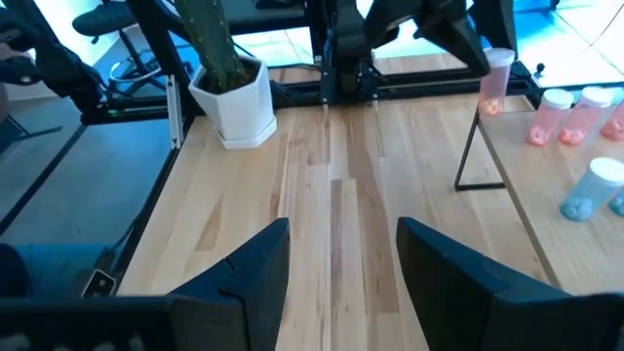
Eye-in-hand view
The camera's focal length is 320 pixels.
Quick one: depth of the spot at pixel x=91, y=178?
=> 183.0cm
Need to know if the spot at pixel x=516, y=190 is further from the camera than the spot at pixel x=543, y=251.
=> Yes
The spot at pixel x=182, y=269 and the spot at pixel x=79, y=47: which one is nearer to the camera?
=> The spot at pixel x=182, y=269
